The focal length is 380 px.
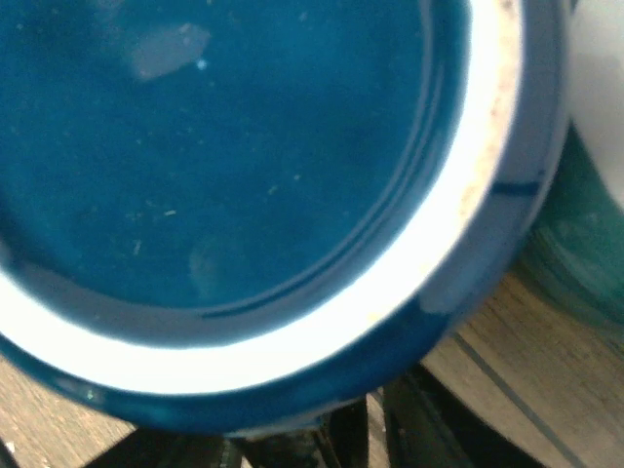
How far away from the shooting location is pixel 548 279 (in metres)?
0.081

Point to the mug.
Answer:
(244, 175)

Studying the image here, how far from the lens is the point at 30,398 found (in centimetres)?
16.8

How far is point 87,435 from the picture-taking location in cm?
16.2

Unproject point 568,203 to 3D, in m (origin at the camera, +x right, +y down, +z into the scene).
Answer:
(0.046, -0.005, 0.067)

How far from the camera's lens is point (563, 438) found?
0.416ft

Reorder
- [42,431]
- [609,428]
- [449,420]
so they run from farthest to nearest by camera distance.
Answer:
1. [42,431]
2. [609,428]
3. [449,420]

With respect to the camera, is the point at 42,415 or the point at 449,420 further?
the point at 42,415

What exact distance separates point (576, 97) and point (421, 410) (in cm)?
6.1

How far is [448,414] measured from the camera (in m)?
0.062

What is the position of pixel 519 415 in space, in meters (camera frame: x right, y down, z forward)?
(0.072, 0.063, 0.130)

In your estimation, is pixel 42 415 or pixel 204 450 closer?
pixel 204 450

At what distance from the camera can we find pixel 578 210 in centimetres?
6.6

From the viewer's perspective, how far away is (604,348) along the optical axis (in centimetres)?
12.4

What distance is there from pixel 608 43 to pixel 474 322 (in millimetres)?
95

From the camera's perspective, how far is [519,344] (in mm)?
130

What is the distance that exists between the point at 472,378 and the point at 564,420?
0.104 ft

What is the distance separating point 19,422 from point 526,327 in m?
0.215
